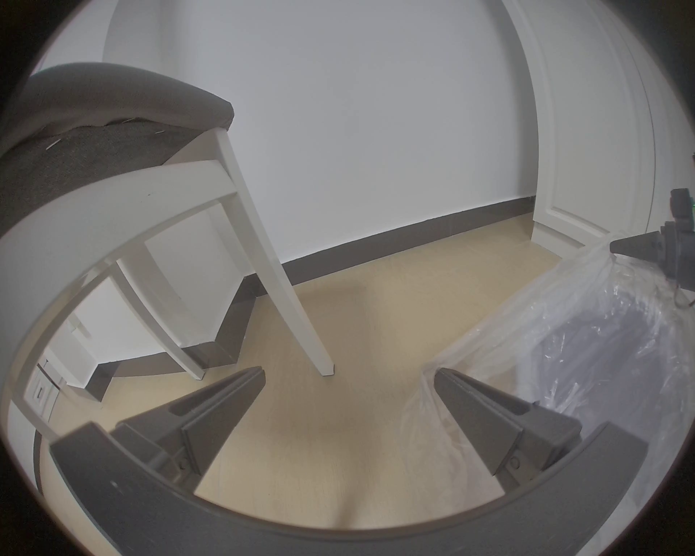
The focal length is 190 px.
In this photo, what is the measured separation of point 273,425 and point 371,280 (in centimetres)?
46.0

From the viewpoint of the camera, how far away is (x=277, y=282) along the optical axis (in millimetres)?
225

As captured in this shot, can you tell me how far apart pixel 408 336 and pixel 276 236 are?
18.85 inches

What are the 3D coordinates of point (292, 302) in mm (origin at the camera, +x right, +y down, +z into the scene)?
(-74, 33, 248)

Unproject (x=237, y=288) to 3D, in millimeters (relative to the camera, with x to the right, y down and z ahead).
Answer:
(-353, 32, 548)

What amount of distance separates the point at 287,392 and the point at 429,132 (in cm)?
81.6

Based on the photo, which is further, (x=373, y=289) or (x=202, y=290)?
(x=373, y=289)

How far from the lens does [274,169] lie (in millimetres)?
465

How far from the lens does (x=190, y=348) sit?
36.9 centimetres

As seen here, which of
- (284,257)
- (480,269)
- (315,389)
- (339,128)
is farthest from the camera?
(284,257)

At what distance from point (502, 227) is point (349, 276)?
0.71 metres

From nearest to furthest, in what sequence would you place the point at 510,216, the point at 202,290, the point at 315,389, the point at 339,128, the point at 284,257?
the point at 315,389
the point at 202,290
the point at 339,128
the point at 284,257
the point at 510,216

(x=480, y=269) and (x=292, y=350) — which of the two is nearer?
(x=292, y=350)

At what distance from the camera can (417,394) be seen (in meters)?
0.28

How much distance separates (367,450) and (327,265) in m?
0.54

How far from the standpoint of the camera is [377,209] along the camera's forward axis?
1.931 ft

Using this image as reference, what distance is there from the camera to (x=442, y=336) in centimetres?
35.8

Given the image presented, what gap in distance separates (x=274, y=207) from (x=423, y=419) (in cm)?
62.3

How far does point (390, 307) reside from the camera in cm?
47.0

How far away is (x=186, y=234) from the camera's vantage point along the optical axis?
1.188 feet

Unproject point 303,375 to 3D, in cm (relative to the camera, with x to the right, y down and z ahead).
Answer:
(-9.3, 20.6, 36.3)

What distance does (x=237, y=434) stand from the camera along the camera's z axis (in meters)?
0.26

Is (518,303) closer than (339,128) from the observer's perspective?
Yes
